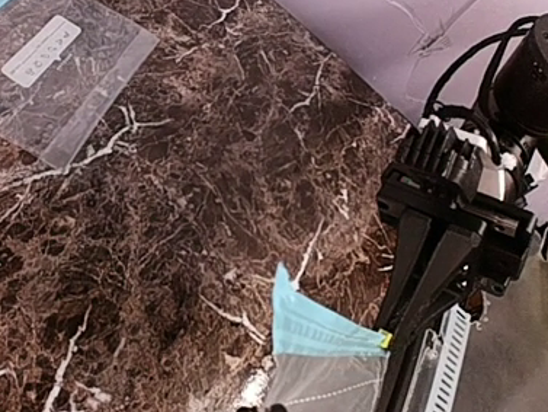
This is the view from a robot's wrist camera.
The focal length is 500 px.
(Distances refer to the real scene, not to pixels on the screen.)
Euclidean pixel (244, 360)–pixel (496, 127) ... 10.6 inches
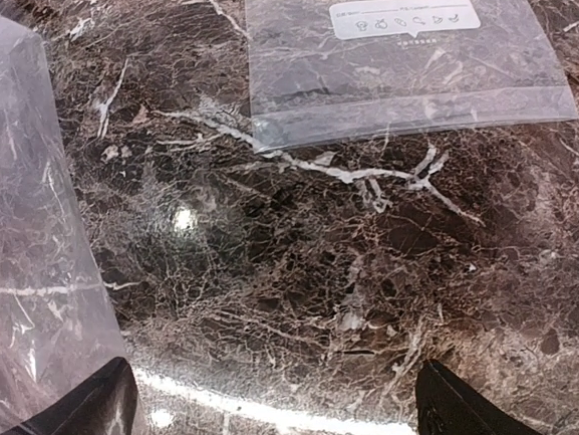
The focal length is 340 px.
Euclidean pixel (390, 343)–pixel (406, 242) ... 2.3 inches
